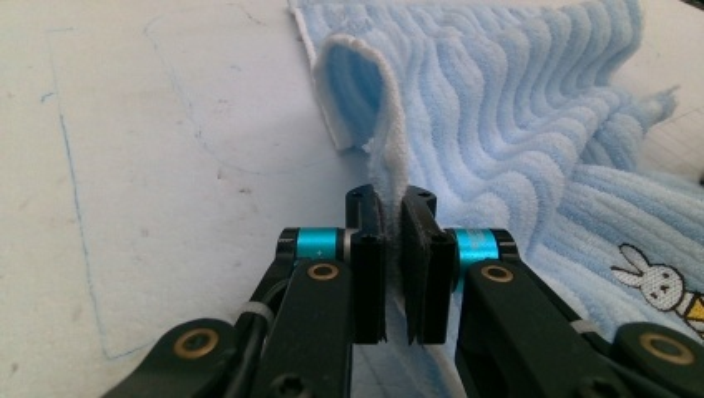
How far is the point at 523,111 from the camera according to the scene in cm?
20.2

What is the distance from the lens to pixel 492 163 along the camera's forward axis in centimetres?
17.9

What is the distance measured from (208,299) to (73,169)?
88mm

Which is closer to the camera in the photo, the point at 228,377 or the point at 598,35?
the point at 228,377

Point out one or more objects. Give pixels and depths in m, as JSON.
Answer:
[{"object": "towel", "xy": [515, 125], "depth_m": 0.197}]

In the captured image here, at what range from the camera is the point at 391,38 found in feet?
0.567

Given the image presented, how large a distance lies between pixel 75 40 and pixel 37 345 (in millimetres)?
189

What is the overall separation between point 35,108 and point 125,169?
0.212 feet

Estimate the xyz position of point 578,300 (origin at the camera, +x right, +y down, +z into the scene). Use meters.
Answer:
(0.078, 0.035, 0.124)

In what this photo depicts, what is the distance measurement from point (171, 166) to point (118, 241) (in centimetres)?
4.1

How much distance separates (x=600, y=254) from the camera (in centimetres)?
14.8

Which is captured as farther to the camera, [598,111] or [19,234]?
[598,111]

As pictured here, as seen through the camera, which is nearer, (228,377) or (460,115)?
(228,377)

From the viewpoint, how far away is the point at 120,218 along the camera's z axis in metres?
0.140

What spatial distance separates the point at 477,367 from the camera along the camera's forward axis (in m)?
0.069

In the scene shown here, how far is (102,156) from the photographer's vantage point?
0.159m

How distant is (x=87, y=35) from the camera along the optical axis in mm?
219

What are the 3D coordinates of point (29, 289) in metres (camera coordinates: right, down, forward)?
(-0.106, 0.030, 0.118)
